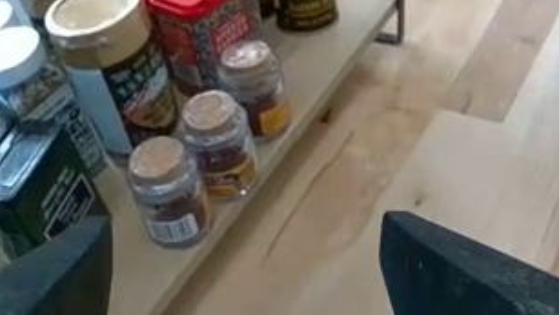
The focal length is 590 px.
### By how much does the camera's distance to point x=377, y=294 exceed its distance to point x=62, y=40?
1.9 in

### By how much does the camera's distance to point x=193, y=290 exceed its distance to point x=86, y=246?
11.3 in

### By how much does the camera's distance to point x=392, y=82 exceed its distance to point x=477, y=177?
2.9 in

